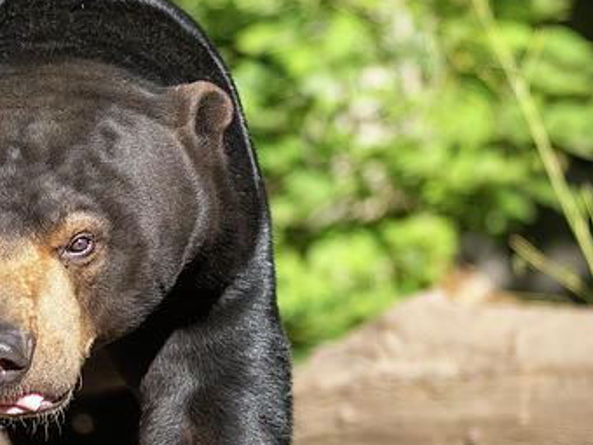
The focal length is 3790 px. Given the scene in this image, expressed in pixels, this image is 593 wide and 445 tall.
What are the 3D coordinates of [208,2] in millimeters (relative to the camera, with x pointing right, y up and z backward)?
(-336, 837, -14452)

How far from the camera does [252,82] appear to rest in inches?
558

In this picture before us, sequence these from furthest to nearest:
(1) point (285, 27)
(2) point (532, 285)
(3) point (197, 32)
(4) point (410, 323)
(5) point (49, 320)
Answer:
(2) point (532, 285), (1) point (285, 27), (4) point (410, 323), (3) point (197, 32), (5) point (49, 320)

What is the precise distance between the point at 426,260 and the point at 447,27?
88 cm

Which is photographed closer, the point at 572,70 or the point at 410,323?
the point at 410,323

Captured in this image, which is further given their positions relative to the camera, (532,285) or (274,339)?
(532,285)

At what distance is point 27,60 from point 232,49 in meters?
8.35

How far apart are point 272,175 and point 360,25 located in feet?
2.27

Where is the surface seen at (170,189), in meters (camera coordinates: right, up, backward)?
(-0.19, 0.05, -5.81)

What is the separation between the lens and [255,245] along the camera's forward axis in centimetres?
624

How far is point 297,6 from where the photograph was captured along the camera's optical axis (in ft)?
46.5

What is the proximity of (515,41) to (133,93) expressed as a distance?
304 inches

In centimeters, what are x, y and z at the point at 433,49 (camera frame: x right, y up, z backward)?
(49, 62, -1365)

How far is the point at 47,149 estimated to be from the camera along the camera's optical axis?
5.55 metres

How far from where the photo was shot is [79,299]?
554 cm

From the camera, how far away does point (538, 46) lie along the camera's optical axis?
1323 cm

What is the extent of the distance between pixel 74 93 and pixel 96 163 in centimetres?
26

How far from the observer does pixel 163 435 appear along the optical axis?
6.10 m

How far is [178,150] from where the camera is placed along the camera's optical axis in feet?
19.3

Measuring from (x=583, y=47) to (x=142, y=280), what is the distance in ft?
29.8

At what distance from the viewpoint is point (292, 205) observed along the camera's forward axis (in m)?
13.9

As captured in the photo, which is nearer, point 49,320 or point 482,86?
point 49,320

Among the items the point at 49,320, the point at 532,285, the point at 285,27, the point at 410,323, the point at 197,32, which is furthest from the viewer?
the point at 532,285
